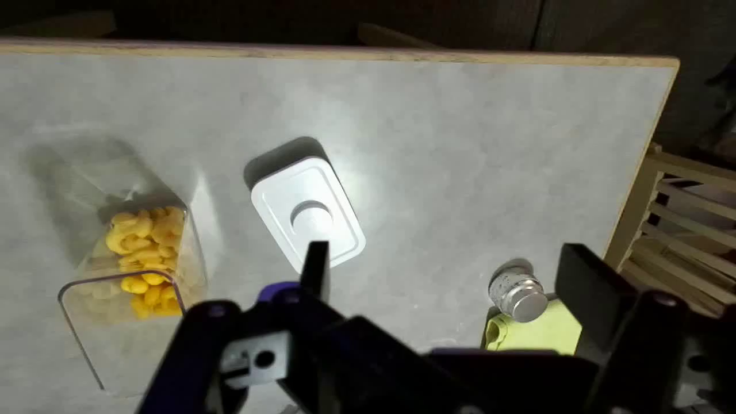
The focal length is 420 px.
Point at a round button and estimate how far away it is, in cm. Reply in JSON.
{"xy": [310, 217], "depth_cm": 52.1}
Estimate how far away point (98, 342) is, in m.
0.44
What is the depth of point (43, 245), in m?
0.51
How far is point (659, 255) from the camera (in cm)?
101.8
